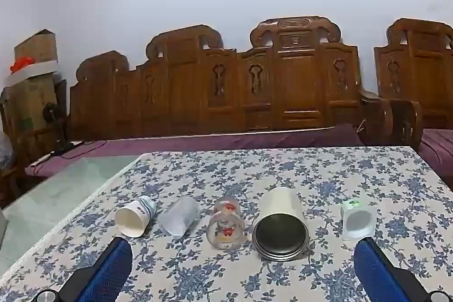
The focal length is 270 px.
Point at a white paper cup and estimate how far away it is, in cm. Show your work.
Location: (134, 215)
Edge pixels: (129, 202), (145, 233)
Apparent size = √((145 - 129)² + (233 - 202)²) = 35 px
Actual size ≈ 7.0 cm
Depth = focal length · actual size / apparent size = 270 · 7.0 / 35 = 54.0 cm
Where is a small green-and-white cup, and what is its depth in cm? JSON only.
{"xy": [356, 219], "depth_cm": 44.3}
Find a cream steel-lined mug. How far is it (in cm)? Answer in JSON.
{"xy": [280, 224], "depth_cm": 45.4}
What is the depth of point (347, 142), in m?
1.22
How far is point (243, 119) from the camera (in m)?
1.58
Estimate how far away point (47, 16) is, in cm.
174.6
